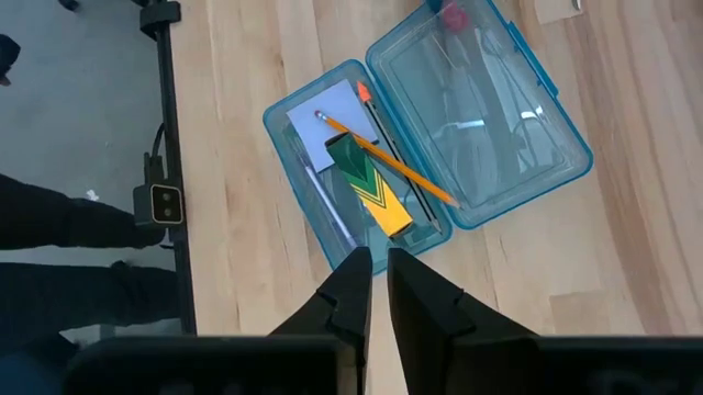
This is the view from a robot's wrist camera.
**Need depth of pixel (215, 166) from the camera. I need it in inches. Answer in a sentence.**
From the lens, pixel (215, 166) is about 17 inches away.

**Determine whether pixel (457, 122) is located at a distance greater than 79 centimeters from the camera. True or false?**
False.

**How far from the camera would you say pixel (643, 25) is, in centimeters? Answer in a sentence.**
Relative to the camera, pixel (643, 25) sits at a depth of 34 centimeters.

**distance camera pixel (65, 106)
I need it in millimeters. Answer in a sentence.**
Measured from the camera, pixel (65, 106) is 1440 millimeters away.

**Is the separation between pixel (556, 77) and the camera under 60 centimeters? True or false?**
True.

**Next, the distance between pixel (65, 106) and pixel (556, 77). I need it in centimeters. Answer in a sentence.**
In the real scene, pixel (65, 106) and pixel (556, 77) are separated by 176 centimeters, point to point.

